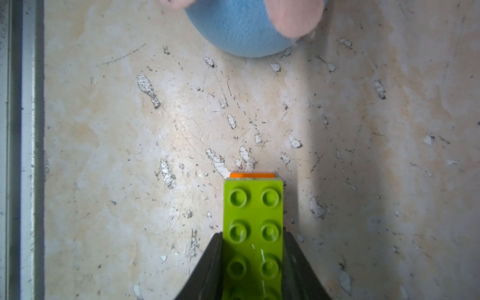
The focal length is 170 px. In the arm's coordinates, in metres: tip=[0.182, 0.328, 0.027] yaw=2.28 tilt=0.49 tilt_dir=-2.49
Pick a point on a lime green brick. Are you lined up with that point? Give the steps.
Lime green brick: at (253, 202)
Going straight down, the gripper lands at: (247, 242)
Error right in the picture ≈ 0.002 m
Error up in the picture ≈ 0.026 m
Picture right, in the arm's axes = (cos(yaw), sin(yaw)) = (cos(2.28), sin(2.28)) = (-0.651, 0.759)
Picture up, in the arm's axes = (-sin(yaw), cos(yaw)) = (-0.759, -0.651)
Move = error right * picture right + error up * picture up = 0.002 * (-0.651, 0.759) + 0.026 * (-0.759, -0.651) = (-0.021, -0.015) m
Target = tip + move = (0.182, 0.328) + (-0.021, -0.015) = (0.161, 0.313) m
Length of the move = sqrt((-0.021)^2 + (-0.015)^2) = 0.026 m
Lined up (within 0.02 m)? 0.026 >= 0.02, so no
